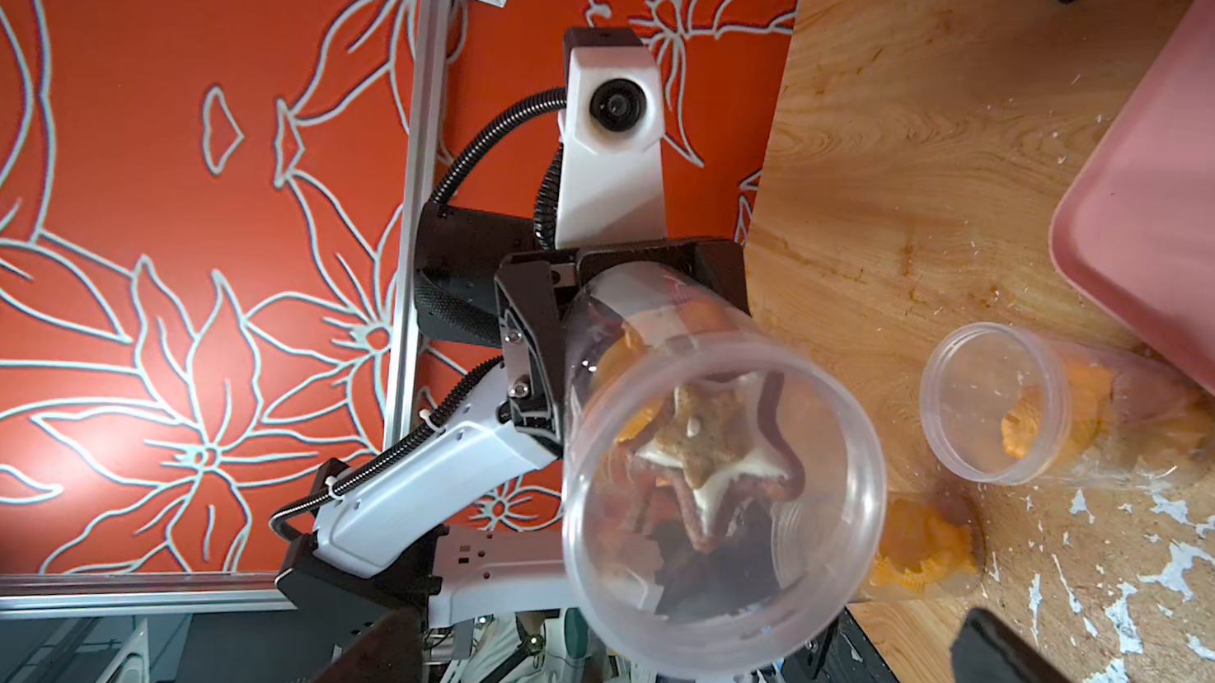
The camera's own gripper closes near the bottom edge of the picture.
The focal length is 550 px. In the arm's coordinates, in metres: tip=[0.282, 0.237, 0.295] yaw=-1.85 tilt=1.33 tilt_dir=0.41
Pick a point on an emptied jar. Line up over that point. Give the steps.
Emptied jar: at (1070, 428)
Going straight down, the gripper lands at: (734, 639)
Offset right in the image ≈ -0.048 m, after correcting for the viewing angle (in raw pixels, the point is right of the landing spot)
Offset up in the image ≈ 0.059 m
Image right, in the arm's axes = (cos(yaw), sin(yaw)) = (cos(-1.85), sin(-1.85)) = (-0.276, -0.961)
Image up, in the arm's axes = (-sin(yaw), cos(yaw)) = (0.961, -0.276)
Move = offset right × image right + offset up × image up = -0.048 × (-0.276, -0.961) + 0.059 × (0.961, -0.276) = (0.070, 0.030) m
New position = tip + move = (0.282, 0.237) + (0.070, 0.030) = (0.352, 0.267) m
Distance to move = √(0.070² + 0.030²) = 0.076 m
Lined up before the move (within 0.02 m)? 0.076 ≥ 0.02, so no
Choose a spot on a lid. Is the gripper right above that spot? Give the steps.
Lid: at (971, 370)
Going straight down, the gripper lands at: (734, 639)
Offset right in the image ≈ -0.087 m, after correcting for the viewing angle (in raw pixels, the point is right of the landing spot)
Offset up in the image ≈ 0.093 m
Image right, in the arm's axes = (cos(yaw), sin(yaw)) = (cos(-1.85), sin(-1.85)) = (-0.276, -0.961)
Image up, in the arm's axes = (-sin(yaw), cos(yaw)) = (0.961, -0.276)
Move = offset right × image right + offset up × image up = -0.087 × (-0.276, -0.961) + 0.093 × (0.961, -0.276) = (0.113, 0.058) m
New position = tip + move = (0.282, 0.237) + (0.113, 0.058) = (0.395, 0.295) m
Distance to move = √(0.113² + 0.058²) = 0.127 m
Lined up (within 0.02 m)? 0.127 ≥ 0.02, so no
